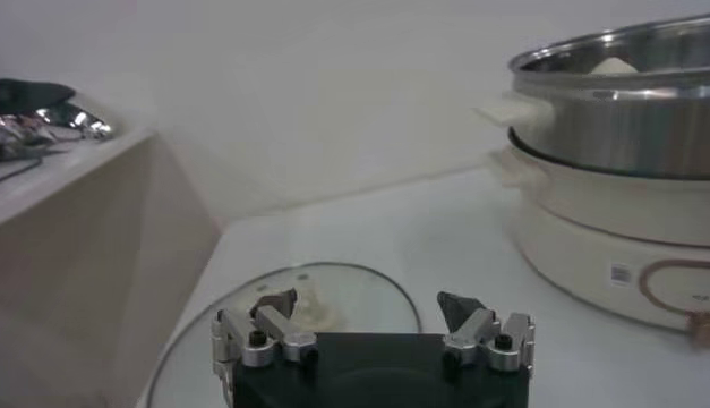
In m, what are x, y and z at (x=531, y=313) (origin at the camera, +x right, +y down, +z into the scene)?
(0.175, 0.108, 0.367)

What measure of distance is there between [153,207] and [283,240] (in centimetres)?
28.9

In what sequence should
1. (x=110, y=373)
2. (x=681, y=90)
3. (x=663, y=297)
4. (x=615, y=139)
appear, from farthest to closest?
(x=110, y=373) → (x=663, y=297) → (x=615, y=139) → (x=681, y=90)

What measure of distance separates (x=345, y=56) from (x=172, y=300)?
607 mm

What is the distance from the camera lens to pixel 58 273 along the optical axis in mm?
737

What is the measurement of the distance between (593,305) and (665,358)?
68 millimetres

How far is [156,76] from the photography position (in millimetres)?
604

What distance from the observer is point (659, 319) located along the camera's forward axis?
30.8cm

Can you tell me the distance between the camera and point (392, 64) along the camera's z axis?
61.7 cm

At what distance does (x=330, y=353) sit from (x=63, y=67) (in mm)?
688

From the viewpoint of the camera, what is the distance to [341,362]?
0.481ft

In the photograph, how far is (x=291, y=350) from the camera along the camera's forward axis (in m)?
0.147

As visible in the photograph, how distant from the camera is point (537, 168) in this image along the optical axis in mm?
338

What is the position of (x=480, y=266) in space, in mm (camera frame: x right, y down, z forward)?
(150, 75, 444)

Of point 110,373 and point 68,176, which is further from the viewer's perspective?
point 110,373

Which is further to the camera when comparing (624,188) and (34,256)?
(34,256)

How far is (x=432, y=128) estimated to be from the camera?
0.667 metres

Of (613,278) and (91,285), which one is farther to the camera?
(91,285)

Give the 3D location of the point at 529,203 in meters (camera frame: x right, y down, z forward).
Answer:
(0.183, 0.000, 0.389)

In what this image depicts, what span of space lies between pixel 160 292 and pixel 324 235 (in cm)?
42.8

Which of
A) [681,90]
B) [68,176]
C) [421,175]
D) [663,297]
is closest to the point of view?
[681,90]

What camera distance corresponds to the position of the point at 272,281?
486mm

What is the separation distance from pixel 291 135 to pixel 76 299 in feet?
1.887
